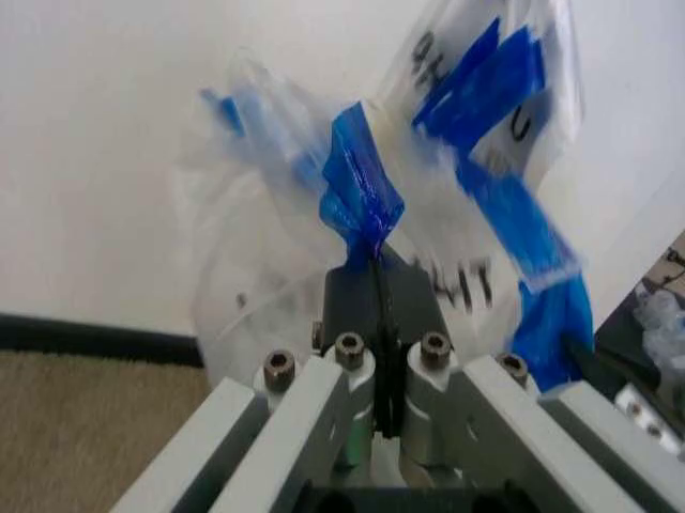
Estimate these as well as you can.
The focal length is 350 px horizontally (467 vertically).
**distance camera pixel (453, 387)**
Close to 8.3 centimetres.

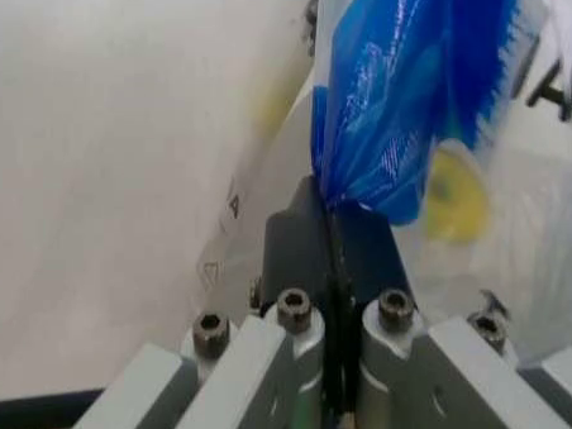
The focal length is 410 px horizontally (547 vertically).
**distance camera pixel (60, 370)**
Close to 47.1 centimetres.

